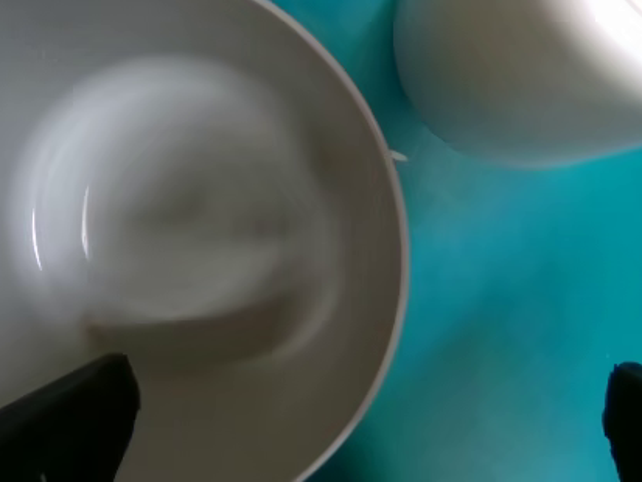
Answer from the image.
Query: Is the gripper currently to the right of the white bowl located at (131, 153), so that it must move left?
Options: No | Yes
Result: Yes
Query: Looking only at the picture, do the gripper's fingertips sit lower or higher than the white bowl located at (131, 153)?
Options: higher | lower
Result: lower
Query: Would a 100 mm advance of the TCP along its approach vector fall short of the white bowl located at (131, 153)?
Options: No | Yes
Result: No
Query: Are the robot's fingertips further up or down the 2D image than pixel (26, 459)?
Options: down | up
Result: up
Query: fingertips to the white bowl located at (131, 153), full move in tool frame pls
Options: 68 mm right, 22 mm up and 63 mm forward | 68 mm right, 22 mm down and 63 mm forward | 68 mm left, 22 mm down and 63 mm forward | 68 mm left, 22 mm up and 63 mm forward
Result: 68 mm left, 22 mm up and 63 mm forward
